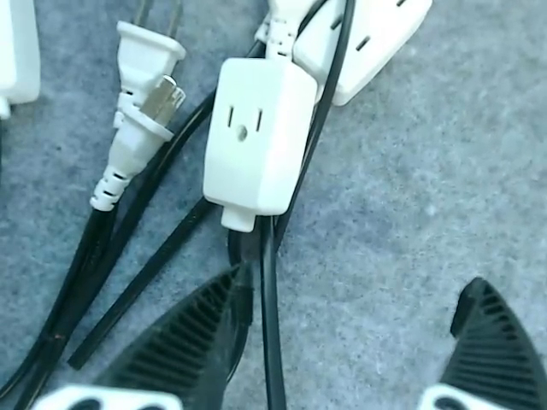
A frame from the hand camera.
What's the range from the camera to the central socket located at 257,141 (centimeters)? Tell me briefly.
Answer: The camera sees the central socket located at 257,141 at a depth of 12.2 centimeters.
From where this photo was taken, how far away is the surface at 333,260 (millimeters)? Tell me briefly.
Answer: The estimated depth of the surface at 333,260 from the camera is 147 millimeters.
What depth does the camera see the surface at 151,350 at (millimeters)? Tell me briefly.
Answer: The depth of the surface at 151,350 is 87 millimeters.
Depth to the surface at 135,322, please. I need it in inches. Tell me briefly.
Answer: The surface at 135,322 is at a depth of 5.6 inches.
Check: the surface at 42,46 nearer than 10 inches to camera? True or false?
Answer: True.
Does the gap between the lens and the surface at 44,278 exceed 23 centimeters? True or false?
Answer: False.
